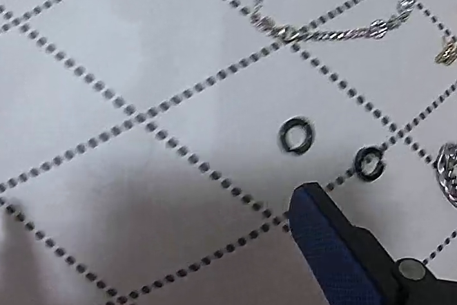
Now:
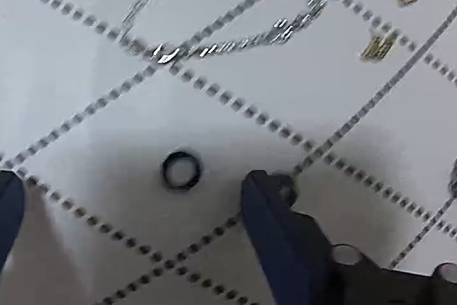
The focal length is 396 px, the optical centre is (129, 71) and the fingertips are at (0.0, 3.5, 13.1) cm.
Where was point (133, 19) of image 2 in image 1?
[261, 0]
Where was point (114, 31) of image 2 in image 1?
[245, 9]
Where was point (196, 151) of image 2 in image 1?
[310, 120]
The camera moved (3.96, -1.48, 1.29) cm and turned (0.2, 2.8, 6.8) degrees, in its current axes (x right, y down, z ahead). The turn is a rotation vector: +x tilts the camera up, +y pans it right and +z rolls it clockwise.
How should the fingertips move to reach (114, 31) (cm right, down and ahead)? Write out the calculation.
In image 1: (245, 9)
Lens distortion: small
Corrected for the turn = (245, 9) rotated by (-0.2, -2.8, -6.8) degrees = (216, -1)
Disparity in x = 216 - 114 = 102 px
Pixels from centre = 216 - 129 = 87 px
Depth = (focal length · move right - pixels from centre · move ahead) / disparity = (396 · 3.96 - 87 · 1.29) / 102 = (1568.16 - 112.23) / 102 = 1455.93 / 102 = 14.3 cm
Right of the camera = (x - centre x) · depth / focal length = (114 - 129) · 14.3 / 396 = -0.5 cm
Down from the camera = (y - centre y) · depth / focal length = (31 - 71) · 14.3 / 396 = -1.4 cm
Offset = (right, down, depth) - fingertips = (-0.5, -1.4, 14.3) - (0.0, 3.5, 13.1) = (-0.5, -4.9, 1.2) cm
Between the fingers? no
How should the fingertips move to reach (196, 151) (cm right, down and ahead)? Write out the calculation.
In image 1: (310, 120)
Lens distortion: too large to triangulate
Depth ≈ 12.5 cm
Right of the camera = (x - centre x) · depth / focal length = (196 - 129) · 12.5 / 396 = 2.1 cm
Down from the camera = (y - centre y) · depth / focal length = (151 - 71) · 12.5 / 396 = 2.5 cm
Offset = (right, down, depth) - fingertips = (2.1, 2.5, 12.5) - (0.0, 3.5, 13.1) = (2.1, -1.0, -0.6) cm
Between the fingers? maybe
